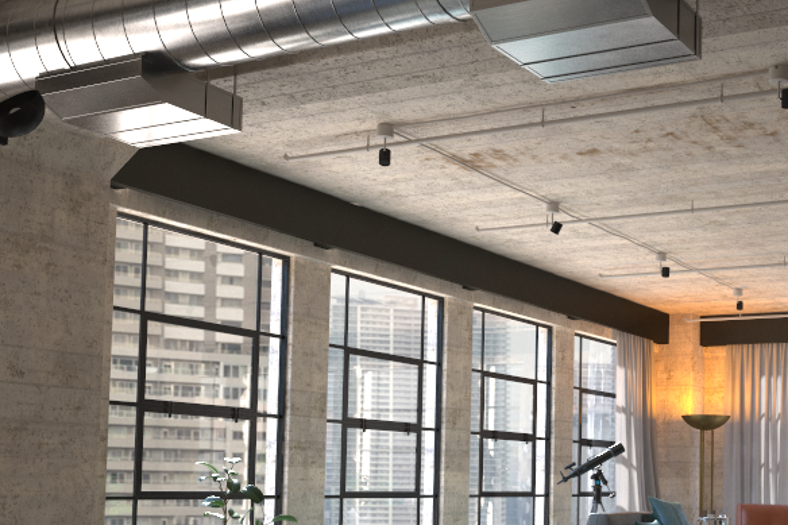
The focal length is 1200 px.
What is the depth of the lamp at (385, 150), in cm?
761.1
